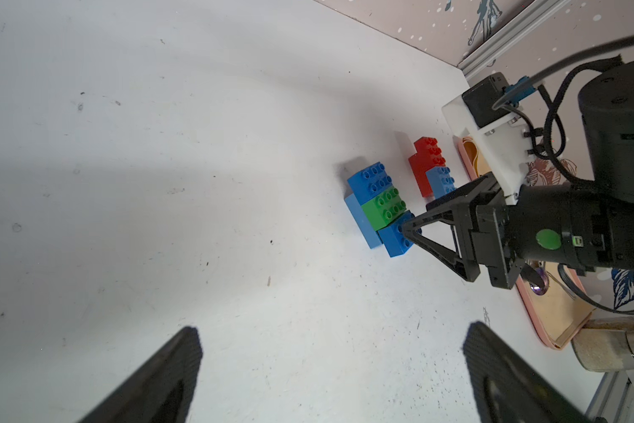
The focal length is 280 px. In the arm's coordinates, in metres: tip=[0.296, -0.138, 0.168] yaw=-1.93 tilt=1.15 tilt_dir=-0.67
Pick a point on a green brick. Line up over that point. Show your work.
Green brick: pixel (386, 207)
Going straight down, the gripper lands at: (207, 357)
Gap right in the image ~ 0.153 m
Gap up in the image ~ 0.135 m
Image right, in the arm's axes = (cos(yaw), sin(yaw)) = (cos(-1.93), sin(-1.93)) = (-0.352, -0.936)
Image up, in the arm's axes = (-sin(yaw), cos(yaw)) = (0.936, -0.352)
Move = gap right * image right + gap up * image up = 0.153 * (-0.352, -0.936) + 0.135 * (0.936, -0.352) = (0.073, -0.191) m
Target = tip + move = (0.296, -0.138) + (0.073, -0.191) = (0.369, -0.329) m
Length of the move = sqrt(0.073**2 + (-0.191)**2) = 0.204 m
Already lined up (within 0.02 m)? 0.204 >= 0.02, so no
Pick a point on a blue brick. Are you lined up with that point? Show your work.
Blue brick: pixel (369, 181)
Going straight down, the gripper lands at: (207, 357)
Gap right in the image ~ 0.132 m
Gap up in the image ~ 0.162 m
Image right, in the arm's axes = (cos(yaw), sin(yaw)) = (cos(-1.93), sin(-1.93)) = (-0.352, -0.936)
Image up, in the arm's axes = (-sin(yaw), cos(yaw)) = (0.936, -0.352)
Move = gap right * image right + gap up * image up = 0.132 * (-0.352, -0.936) + 0.162 * (0.936, -0.352) = (0.105, -0.181) m
Target = tip + move = (0.296, -0.138) + (0.105, -0.181) = (0.401, -0.319) m
Length of the move = sqrt(0.105**2 + (-0.181)**2) = 0.209 m
Lined up (within 0.02 m)? 0.209 >= 0.02, so no
